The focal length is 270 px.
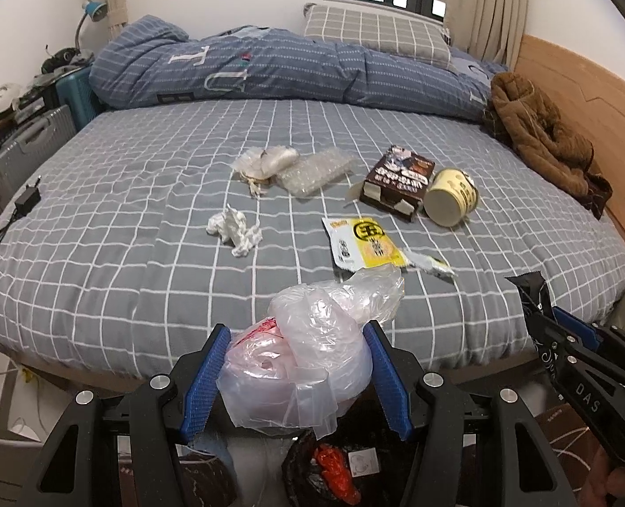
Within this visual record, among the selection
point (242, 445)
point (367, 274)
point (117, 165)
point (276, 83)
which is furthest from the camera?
point (276, 83)

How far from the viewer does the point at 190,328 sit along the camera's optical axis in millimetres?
250

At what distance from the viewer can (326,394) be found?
82mm

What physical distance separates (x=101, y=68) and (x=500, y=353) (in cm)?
138.9

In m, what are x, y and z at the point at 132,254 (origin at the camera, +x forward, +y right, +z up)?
(0.300, -0.232, 0.000)

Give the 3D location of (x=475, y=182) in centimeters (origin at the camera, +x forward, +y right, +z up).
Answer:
(52.1, 36.8, 16.2)

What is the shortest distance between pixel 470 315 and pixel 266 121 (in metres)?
0.64

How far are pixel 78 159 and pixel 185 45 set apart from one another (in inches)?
23.38

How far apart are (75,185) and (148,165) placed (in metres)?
0.19

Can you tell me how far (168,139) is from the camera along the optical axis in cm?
56.4

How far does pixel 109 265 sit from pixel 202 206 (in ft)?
0.52

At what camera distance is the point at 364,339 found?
0.10 metres

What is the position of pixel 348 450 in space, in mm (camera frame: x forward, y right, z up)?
(536, 97, -478)

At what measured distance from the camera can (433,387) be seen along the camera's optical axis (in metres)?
0.07

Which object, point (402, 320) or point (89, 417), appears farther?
point (402, 320)

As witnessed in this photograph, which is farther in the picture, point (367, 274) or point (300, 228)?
point (300, 228)

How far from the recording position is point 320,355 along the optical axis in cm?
8.6

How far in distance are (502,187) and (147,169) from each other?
77.6cm

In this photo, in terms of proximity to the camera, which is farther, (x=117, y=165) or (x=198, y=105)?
(x=198, y=105)

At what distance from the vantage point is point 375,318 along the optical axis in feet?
0.40

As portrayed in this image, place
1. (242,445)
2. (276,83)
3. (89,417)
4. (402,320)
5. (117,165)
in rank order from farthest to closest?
1. (276,83)
2. (242,445)
3. (117,165)
4. (402,320)
5. (89,417)

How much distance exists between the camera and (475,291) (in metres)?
0.31

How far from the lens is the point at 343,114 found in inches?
30.11
